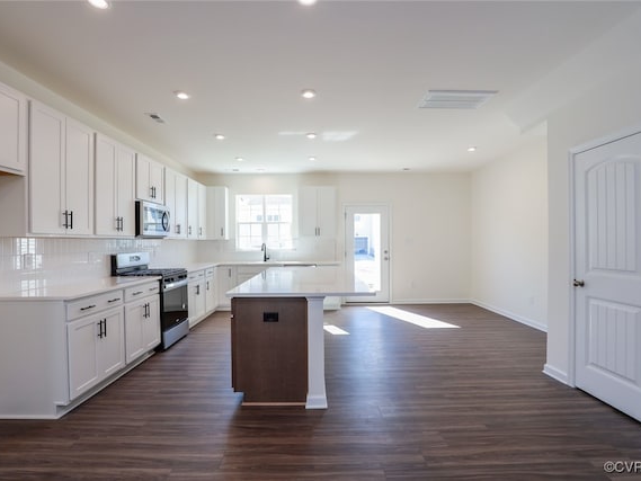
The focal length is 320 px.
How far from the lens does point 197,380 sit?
2985 mm

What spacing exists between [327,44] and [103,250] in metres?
3.24

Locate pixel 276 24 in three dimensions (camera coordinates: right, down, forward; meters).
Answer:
(-0.28, -1.36, 2.02)

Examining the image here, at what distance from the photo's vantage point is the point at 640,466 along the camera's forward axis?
188cm

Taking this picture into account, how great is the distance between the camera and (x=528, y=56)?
7.97 ft

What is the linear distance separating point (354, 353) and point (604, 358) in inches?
85.8

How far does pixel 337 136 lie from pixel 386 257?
3134 mm

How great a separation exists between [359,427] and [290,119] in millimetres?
3011

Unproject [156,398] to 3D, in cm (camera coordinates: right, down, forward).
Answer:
(-137, 131, 264)

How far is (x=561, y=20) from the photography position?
6.70 ft

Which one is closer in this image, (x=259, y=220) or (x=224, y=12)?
(x=224, y=12)

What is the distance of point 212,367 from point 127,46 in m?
2.86

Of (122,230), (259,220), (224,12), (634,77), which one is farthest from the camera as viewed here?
(259,220)

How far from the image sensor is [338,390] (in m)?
2.77

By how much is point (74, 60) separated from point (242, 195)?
13.9ft

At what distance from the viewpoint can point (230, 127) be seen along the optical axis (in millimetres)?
3807

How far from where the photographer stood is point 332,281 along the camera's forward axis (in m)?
2.94

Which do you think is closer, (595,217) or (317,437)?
(317,437)

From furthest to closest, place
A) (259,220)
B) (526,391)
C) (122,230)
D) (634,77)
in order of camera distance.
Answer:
(259,220), (122,230), (526,391), (634,77)

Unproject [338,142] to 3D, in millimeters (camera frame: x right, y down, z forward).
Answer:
(241, -1340, 4420)

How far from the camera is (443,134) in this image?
13.7ft

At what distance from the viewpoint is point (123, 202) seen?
3.48m

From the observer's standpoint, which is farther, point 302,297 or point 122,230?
point 122,230
